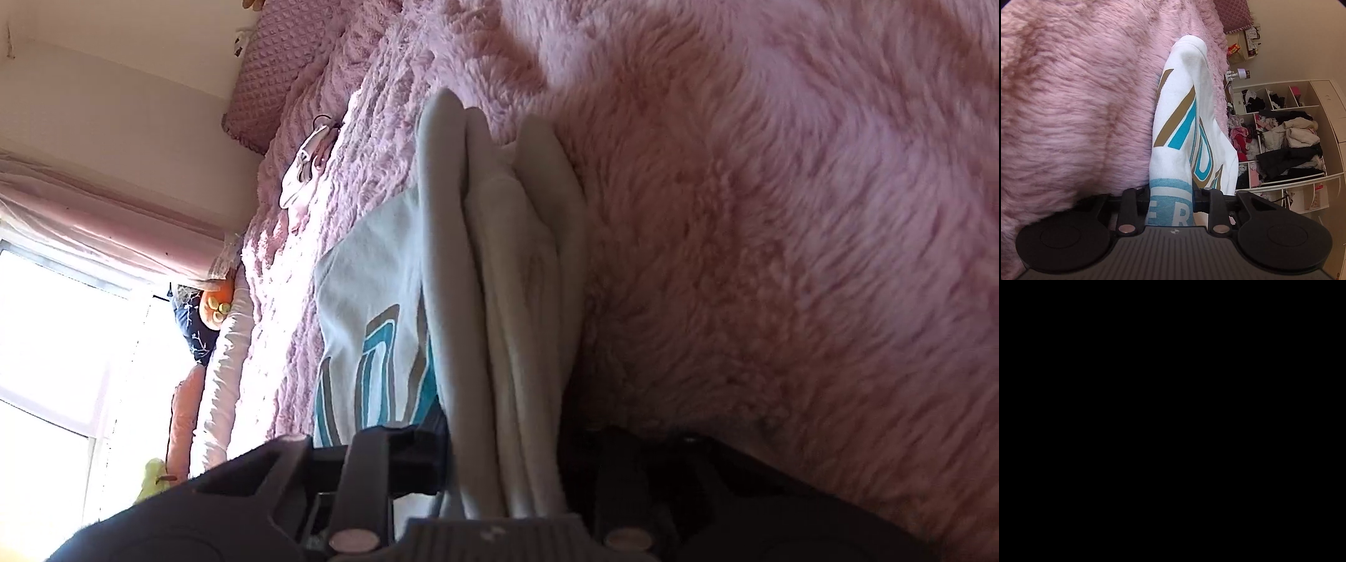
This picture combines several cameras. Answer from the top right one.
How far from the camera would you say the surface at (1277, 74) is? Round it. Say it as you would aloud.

two hundred ten centimetres

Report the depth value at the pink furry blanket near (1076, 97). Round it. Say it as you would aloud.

seven centimetres

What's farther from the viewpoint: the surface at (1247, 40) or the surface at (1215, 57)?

the surface at (1247, 40)

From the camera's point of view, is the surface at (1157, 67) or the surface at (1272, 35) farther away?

the surface at (1272, 35)

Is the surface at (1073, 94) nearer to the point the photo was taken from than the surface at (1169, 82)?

yes

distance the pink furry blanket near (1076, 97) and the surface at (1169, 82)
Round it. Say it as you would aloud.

nine centimetres

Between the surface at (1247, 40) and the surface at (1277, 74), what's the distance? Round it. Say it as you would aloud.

one hundred four centimetres

